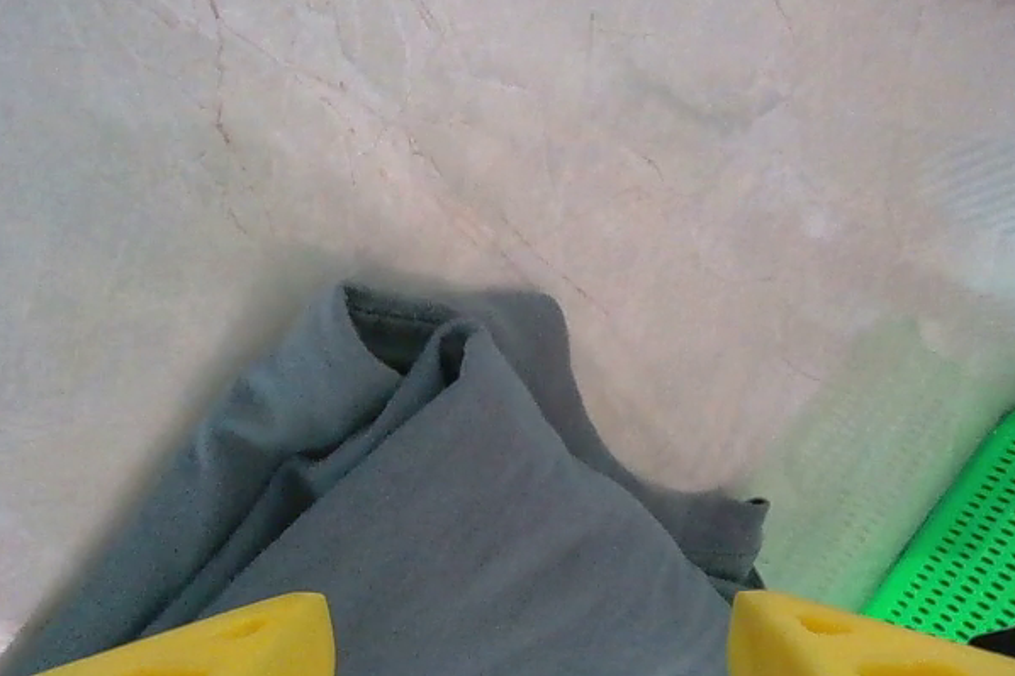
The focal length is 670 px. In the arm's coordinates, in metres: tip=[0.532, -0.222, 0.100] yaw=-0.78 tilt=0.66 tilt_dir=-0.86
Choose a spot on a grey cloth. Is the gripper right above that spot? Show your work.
Grey cloth: pixel (408, 466)
Where the gripper would land: (350, 444)
Gap right in the picture: about 0.010 m
Gap up in the picture: about -0.007 m
Picture right, in the arm's axes = (cos(yaw), sin(yaw)) = (cos(-0.78), sin(-0.78)) = (0.711, -0.703)
Picture up, in the arm's axes = (-sin(yaw), cos(yaw)) = (0.703, 0.711)
Move = gap right * picture right + gap up * picture up = 0.010 * (0.711, -0.703) + (-0.007) * (0.703, 0.711) = (0.002, -0.012) m
Target = tip + move = (0.532, -0.222) + (0.002, -0.012) = (0.534, -0.234) m
Distance to move = sqrt(0.002^2 + (-0.012)^2) = 0.012 m
Lined up (within 0.02 m)? 0.012 < 0.02, so yes
